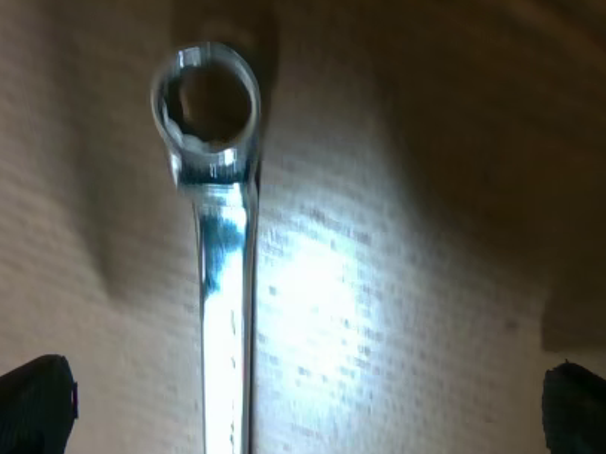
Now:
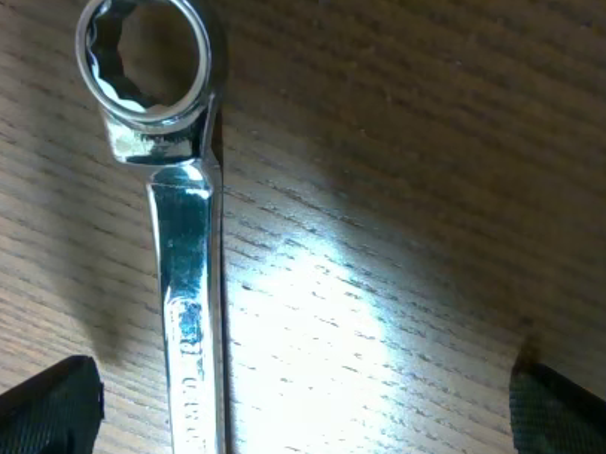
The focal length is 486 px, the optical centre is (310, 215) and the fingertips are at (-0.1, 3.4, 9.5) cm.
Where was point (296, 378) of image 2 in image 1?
[312, 370]
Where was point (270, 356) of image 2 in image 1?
[291, 350]
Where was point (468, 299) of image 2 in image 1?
[464, 307]
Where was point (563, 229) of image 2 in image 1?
[550, 253]
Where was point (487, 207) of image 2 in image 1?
[482, 232]
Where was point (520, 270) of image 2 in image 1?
[509, 284]
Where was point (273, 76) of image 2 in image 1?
[304, 121]
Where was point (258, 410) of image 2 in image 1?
[278, 396]
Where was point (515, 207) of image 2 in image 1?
[506, 233]
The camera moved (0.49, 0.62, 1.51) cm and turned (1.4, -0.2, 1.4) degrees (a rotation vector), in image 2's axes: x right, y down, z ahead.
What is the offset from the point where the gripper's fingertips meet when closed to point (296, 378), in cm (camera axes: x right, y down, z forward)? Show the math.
Same point in image 1: (312, 370)
Lens distortion: small
Without the rotation = (312, 370) rotated by (-1.4, 0.2, -1.4) degrees = (318, 383)
Shift in x = 318 - 296 = 22 px
Pixels from centre = 318 - 310 = 8 px
Depth = (focal length · move right - pixels from centre · move ahead) / shift = (486 · 0.49 - 8 · 1.51) / 22 = (238.14 - 12.08) / 22 = 226.06 / 22 = 10.3 cm
Right of the camera = (x - centre x) · depth / focal length = (296 - 310) · 10.3 / 486 = -0.3 cm
Down from the camera = (y - centre y) · depth / focal length = (378 - 215) · 10.3 / 486 = 3.5 cm
From the fingertips = (right, down, depth) - fingertips = (-0.3, 3.5, 10.3) - (-0.1, 3.4, 9.5) = (-0.2, 0.1, 0.8) cm
Between the fingers? maybe
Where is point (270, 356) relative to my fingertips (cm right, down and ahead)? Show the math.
Same point in image 1: (291, 350)
Lens distortion: small
Without the rotation = (291, 350) rotated by (-1.4, 0.2, -1.4) degrees = (296, 363)
Shift in x = 296 - 270 = 26 px
Pixels from centre = 296 - 310 = -14 px
Depth = (focal length · move right - pixels from centre · move ahead) / shift = (486 · 0.49 - (-14) · 1.51) / 26 = (238.14 - (-21.14)) / 26 = 259.28 / 26 = 10.0 cm
Right of the camera = (x - centre x) · depth / focal length = (270 - 310) · 10.0 / 486 = -0.8 cm
Down from the camera = (y - centre y) · depth / focal length = (356 - 215) · 10.0 / 486 = 2.9 cm
From the fingertips = (right, down, depth) - fingertips = (-0.8, 2.9, 10.0) - (-0.1, 3.4, 9.5) = (-0.7, -0.5, 0.5) cm
Between the fingers? maybe
